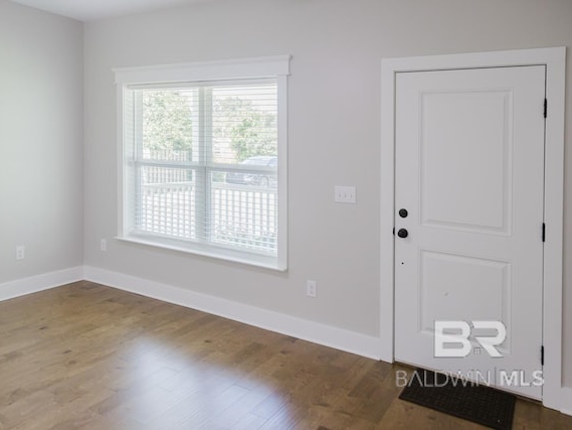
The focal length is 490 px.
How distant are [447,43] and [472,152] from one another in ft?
2.20

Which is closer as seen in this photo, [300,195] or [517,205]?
[517,205]

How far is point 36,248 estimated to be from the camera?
15.3 feet

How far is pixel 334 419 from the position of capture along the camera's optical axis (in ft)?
8.45

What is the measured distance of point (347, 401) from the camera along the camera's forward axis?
277cm

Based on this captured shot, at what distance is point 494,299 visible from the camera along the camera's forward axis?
2.90m

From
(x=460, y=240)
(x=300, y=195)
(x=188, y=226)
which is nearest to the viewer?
(x=460, y=240)

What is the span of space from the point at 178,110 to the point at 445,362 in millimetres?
2985

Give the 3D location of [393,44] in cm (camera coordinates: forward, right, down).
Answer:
(313, 69, -109)

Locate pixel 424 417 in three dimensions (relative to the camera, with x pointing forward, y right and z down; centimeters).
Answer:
(262, 74, 108)

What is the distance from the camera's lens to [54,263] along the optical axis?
191 inches

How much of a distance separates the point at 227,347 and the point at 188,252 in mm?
1132

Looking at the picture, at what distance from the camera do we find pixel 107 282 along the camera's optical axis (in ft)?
16.1

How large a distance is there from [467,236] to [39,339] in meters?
3.05

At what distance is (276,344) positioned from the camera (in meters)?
3.53

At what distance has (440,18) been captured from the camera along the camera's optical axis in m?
2.94

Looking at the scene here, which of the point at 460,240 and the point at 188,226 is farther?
the point at 188,226

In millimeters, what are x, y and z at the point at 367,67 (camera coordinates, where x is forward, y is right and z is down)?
(3235, 539, -974)

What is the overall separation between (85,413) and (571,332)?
266cm

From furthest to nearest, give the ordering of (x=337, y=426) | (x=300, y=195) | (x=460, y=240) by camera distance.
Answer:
(x=300, y=195), (x=460, y=240), (x=337, y=426)

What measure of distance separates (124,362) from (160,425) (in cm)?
85

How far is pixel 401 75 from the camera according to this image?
3.11 meters
